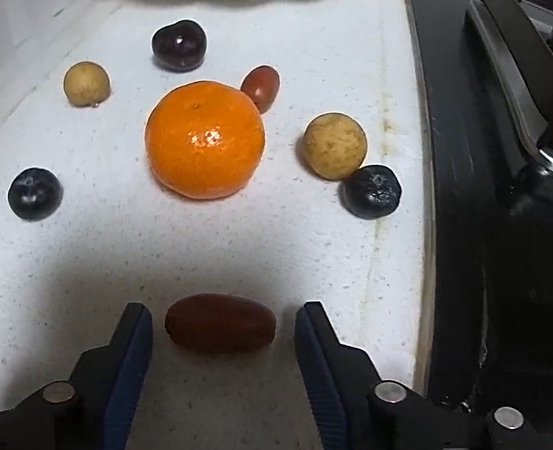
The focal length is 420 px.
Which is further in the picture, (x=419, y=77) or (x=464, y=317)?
(x=419, y=77)

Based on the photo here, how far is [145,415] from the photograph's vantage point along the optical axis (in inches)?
4.32

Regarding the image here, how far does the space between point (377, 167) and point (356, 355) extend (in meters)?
0.084

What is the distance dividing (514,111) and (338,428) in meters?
0.201

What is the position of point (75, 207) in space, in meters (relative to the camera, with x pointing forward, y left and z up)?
(0.150, 0.079, 0.006)

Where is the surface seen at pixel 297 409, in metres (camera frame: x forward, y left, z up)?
(0.116, -0.007, -0.055)

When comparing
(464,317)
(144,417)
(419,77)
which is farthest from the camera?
(419,77)

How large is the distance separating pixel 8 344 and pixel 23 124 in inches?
4.59

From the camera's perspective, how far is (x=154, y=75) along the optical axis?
204mm

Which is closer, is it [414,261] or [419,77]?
[414,261]

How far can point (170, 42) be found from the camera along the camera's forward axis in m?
0.192

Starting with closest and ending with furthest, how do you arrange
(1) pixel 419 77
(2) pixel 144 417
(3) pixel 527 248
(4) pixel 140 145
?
(2) pixel 144 417
(3) pixel 527 248
(4) pixel 140 145
(1) pixel 419 77

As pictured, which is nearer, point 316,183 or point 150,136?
point 150,136

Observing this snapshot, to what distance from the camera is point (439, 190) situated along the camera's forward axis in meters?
0.166

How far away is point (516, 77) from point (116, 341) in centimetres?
24.0

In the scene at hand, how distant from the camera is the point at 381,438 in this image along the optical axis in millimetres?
70

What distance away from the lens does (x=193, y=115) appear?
137mm

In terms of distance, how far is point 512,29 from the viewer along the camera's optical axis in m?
0.204

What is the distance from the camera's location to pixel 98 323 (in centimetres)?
12.5

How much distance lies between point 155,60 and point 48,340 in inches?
6.35

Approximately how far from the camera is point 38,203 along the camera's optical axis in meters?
0.139

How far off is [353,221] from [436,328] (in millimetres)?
52

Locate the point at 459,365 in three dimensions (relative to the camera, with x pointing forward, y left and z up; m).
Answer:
(0.120, -0.060, -0.045)
